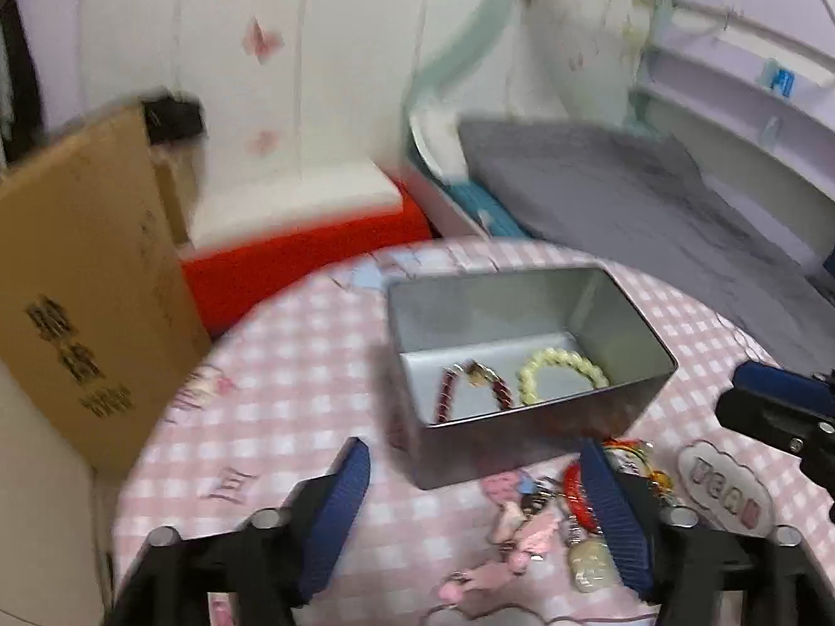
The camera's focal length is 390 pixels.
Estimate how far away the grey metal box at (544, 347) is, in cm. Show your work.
Physical span ≈ 16.6 cm
Edges: (382, 389), (648, 321)
Span in the image = √((648 − 382)² + (389 − 321)²) = 275 px
Depth = focal length × physical span / span in the image = 390 × 16.6 / 275 = 23.5 cm
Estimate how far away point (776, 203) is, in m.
1.14
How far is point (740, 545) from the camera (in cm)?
6.0
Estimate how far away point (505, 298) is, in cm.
24.0
